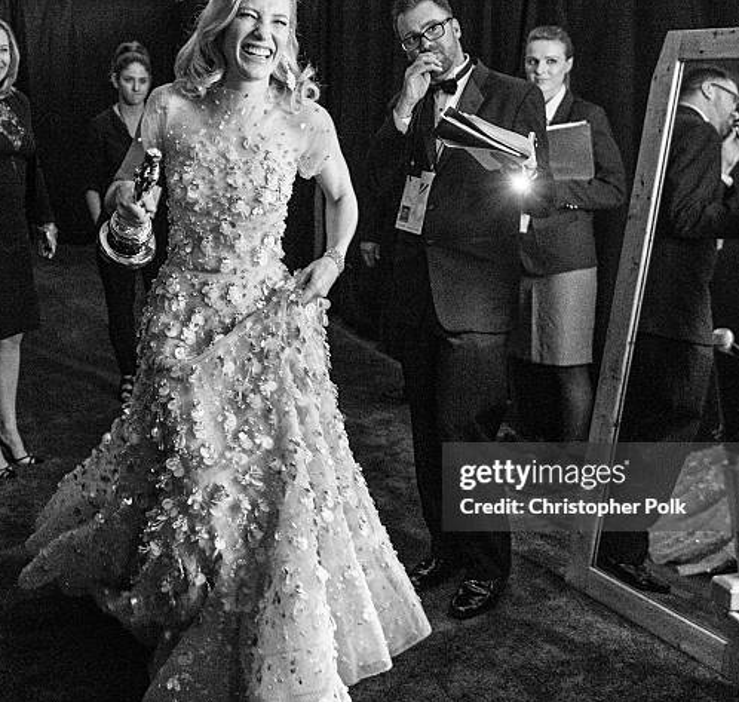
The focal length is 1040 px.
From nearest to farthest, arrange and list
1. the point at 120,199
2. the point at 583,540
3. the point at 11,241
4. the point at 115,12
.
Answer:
the point at 120,199
the point at 583,540
the point at 11,241
the point at 115,12

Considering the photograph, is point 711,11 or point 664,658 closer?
point 664,658

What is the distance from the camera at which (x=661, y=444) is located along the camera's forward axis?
267 centimetres

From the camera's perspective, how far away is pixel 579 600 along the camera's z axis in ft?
9.63

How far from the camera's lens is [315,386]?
2464mm

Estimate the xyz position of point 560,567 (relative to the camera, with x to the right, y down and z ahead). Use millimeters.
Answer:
(578, 657, 3174)

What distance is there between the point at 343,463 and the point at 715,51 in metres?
1.34

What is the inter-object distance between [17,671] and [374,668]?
2.84 ft

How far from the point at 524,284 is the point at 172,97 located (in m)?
1.60

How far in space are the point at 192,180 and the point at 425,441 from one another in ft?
3.22

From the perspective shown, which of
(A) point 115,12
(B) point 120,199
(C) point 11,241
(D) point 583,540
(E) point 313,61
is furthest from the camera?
(A) point 115,12

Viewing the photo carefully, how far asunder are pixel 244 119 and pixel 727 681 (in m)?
1.75

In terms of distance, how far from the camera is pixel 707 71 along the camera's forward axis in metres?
2.56

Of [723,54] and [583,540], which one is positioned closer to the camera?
[723,54]

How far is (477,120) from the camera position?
260 centimetres

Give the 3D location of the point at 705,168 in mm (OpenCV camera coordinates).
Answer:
(812, -441, 2524)

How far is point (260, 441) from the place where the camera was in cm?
235

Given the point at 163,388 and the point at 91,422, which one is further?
the point at 91,422

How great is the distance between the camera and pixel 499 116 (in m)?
2.69

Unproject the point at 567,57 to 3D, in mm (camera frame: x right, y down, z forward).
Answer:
(700, -1038, 3686)

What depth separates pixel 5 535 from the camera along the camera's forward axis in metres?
3.34

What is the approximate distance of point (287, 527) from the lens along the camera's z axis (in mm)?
2240

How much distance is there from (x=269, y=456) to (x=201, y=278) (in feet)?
1.52
